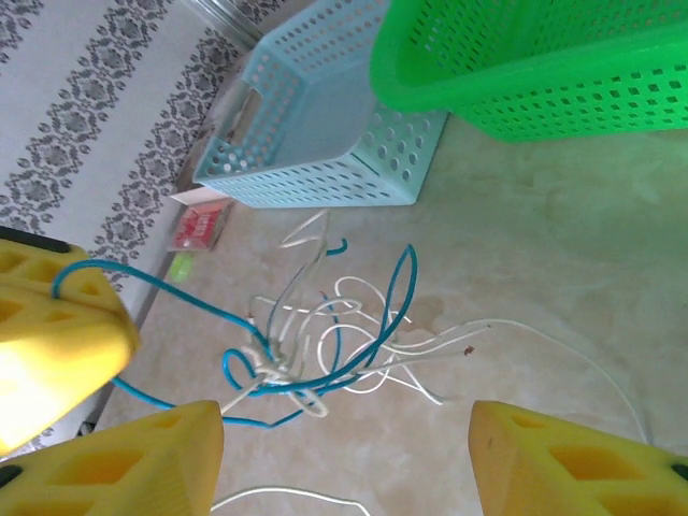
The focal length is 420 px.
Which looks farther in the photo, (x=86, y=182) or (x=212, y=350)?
(x=86, y=182)

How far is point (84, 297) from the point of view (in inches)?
4.39

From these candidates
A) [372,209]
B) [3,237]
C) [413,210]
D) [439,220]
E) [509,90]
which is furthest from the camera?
[372,209]

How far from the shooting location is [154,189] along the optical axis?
71.8 centimetres

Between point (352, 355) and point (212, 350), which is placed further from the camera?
point (212, 350)

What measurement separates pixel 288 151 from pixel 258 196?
10.5cm

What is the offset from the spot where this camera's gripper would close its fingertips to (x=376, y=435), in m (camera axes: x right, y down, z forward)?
(0.020, 0.075, 0.175)

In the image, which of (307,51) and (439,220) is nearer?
(439,220)

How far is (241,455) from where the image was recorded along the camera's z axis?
35.6 cm

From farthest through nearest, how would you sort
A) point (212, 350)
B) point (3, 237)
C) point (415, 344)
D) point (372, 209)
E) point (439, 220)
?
point (212, 350) > point (372, 209) > point (439, 220) > point (415, 344) > point (3, 237)

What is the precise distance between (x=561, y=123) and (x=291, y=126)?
15.12 inches

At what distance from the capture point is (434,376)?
10.10 inches

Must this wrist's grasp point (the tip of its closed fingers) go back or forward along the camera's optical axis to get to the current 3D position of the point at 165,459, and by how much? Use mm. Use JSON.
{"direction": "back", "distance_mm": 27}

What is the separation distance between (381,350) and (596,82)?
0.199m

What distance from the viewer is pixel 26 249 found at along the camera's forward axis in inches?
4.86

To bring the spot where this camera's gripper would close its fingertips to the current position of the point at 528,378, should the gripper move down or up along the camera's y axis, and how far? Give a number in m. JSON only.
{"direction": "down", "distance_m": 0.025}

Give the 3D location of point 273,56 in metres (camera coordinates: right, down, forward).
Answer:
(-0.089, -0.260, 0.530)

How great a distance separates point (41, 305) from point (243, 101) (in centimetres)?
46.3

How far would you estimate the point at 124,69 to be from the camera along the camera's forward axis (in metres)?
0.674

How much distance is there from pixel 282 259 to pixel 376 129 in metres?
0.198

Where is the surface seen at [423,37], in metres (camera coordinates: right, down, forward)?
(0.052, -0.149, 0.277)

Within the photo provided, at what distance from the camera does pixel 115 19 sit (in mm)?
662

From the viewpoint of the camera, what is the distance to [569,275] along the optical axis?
0.224 meters

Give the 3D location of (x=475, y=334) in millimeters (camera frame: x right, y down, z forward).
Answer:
(78, 43, 249)

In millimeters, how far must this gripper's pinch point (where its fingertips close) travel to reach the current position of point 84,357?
67

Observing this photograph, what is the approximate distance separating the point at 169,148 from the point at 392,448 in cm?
65.6

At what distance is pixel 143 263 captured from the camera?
0.714 metres
